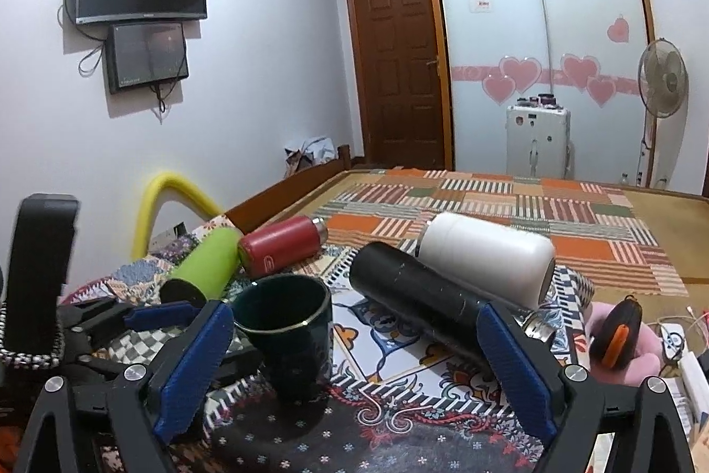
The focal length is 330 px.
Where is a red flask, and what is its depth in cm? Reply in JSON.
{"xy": [271, 249], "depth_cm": 41.1}
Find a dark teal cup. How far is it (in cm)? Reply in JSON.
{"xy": [285, 315], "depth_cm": 24.9}
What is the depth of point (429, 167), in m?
2.85
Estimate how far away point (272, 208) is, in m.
1.11
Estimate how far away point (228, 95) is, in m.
1.60
